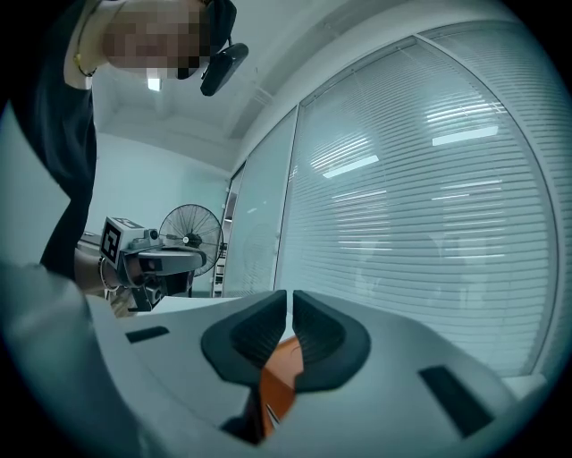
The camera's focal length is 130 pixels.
Can you tell how far the spot at (344, 229) is from the camera? Measure in meters. Answer in JSON.
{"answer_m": 0.494}
Would the spot at (312, 277) be farther from the viewpoint than the spot at (383, 165)? Answer in JSON.
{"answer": true}
Nearer to camera: the spot at (222, 288), or the spot at (230, 106)? Answer in JSON.
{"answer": "spot at (222, 288)"}
Of the spot at (209, 199) and the spot at (387, 123), which lies nearer to the camera? Answer in JSON.
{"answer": "spot at (387, 123)"}
